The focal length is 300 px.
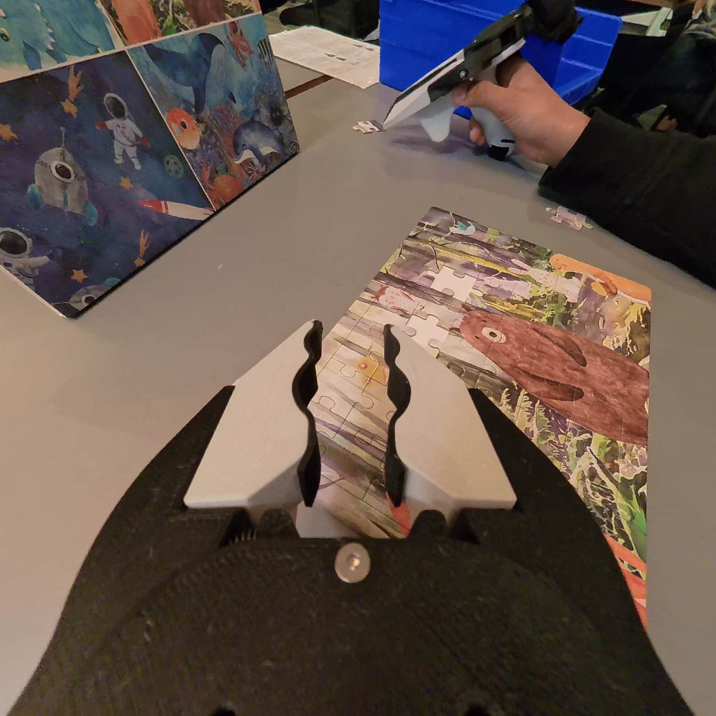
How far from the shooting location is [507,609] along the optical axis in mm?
45

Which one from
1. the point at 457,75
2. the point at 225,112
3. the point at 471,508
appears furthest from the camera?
the point at 457,75

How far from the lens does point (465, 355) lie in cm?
21.8

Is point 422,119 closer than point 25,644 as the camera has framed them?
No

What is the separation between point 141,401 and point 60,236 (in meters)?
0.121

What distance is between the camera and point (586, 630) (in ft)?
0.141

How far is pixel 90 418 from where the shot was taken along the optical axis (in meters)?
0.175

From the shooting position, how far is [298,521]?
154 mm

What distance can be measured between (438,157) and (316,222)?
0.686ft

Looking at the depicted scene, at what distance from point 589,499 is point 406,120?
0.502 meters

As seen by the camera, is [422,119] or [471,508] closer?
[471,508]

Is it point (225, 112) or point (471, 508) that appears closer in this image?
point (471, 508)

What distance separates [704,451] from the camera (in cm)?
19.1

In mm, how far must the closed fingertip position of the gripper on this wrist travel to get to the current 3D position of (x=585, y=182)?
326

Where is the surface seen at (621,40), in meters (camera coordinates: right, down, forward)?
(0.982, -1.181, 1.118)

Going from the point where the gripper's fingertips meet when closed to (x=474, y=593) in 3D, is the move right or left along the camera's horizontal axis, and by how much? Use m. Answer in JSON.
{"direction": "right", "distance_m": 0.018}

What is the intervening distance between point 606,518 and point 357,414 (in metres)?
0.149

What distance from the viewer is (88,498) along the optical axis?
0.153 metres

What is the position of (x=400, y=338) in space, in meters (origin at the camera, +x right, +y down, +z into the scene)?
(0.017, -0.008, 0.122)

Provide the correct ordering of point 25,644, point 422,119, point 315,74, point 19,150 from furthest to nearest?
point 315,74 → point 422,119 → point 19,150 → point 25,644

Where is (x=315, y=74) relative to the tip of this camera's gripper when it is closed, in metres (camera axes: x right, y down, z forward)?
(-0.072, -0.466, 0.356)

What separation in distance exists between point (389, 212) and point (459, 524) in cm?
30.5

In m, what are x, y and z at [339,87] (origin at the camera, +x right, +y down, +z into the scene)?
(-0.029, -0.435, 0.483)

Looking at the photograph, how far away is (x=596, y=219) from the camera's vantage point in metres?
0.320

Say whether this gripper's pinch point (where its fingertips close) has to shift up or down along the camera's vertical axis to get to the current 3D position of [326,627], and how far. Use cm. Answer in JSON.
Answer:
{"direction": "down", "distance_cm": 5.3}

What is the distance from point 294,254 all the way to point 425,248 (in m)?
0.120

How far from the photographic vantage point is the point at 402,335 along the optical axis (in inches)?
4.89
